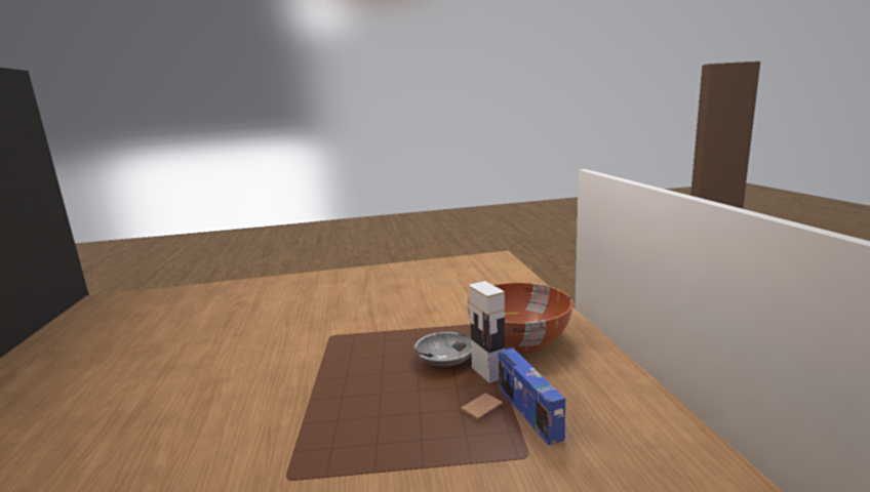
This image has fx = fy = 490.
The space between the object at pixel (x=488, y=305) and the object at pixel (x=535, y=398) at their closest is 1.8 centimeters.
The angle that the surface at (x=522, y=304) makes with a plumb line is 30°.
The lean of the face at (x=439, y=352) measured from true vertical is 88°.
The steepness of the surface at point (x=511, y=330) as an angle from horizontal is 81°.
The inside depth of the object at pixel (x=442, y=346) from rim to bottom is 1.9 centimeters.
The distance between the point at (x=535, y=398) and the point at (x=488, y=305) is 15.0 centimeters.
